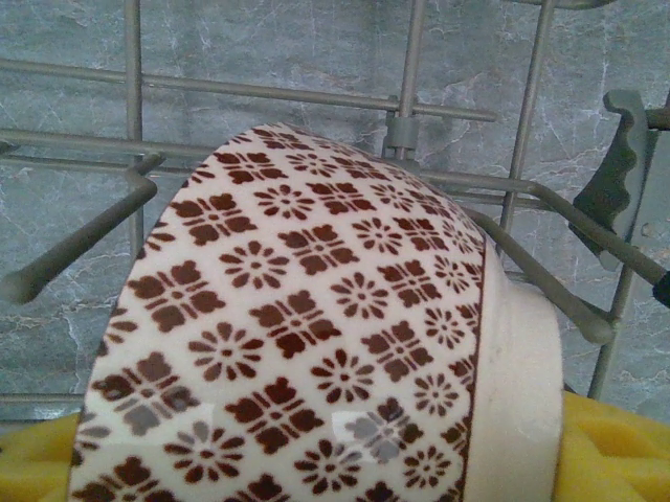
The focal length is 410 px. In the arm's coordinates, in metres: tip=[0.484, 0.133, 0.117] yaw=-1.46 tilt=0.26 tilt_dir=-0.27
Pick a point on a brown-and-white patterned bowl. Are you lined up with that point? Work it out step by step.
Brown-and-white patterned bowl: pixel (321, 337)
Going straight down, the gripper lands at: (318, 280)
Error right in the picture ≈ -0.006 m
Error up in the picture ≈ 0.029 m (measured in the arm's xy plane; from this camera angle, the point appears below the landing spot)
Picture right, in the arm's axes = (cos(yaw), sin(yaw)) = (cos(-1.46), sin(-1.46)) = (0.111, -0.994)
Picture up, in the arm's axes = (-sin(yaw), cos(yaw)) = (0.994, 0.111)
Move = error right · picture right + error up · picture up = -0.006 · (0.111, -0.994) + 0.029 · (0.994, 0.111) = (0.028, 0.009) m
New position = tip + move = (0.484, 0.133) + (0.028, 0.009) = (0.512, 0.142) m
Distance to move = √(0.028² + 0.009²) = 0.029 m
Lined up (within 0.02 m)? 0.029 ≥ 0.02, so no
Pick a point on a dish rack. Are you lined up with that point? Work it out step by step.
Dish rack: pixel (612, 234)
Going straight down, the gripper lands at: (318, 280)
Error right in the picture ≈ 0.075 m
Error up in the picture ≈ 0.034 m
Picture right, in the arm's axes = (cos(yaw), sin(yaw)) = (cos(-1.46), sin(-1.46)) = (0.111, -0.994)
Picture up, in the arm's axes = (-sin(yaw), cos(yaw)) = (0.994, 0.111)
Move = error right · picture right + error up · picture up = 0.075 · (0.111, -0.994) + 0.034 · (0.994, 0.111) = (0.042, -0.071) m
New position = tip + move = (0.484, 0.133) + (0.042, -0.071) = (0.526, 0.062) m
Distance to move = √(0.042² + (-0.071)²) = 0.082 m
Lined up (within 0.02 m)? 0.082 ≥ 0.02, so no
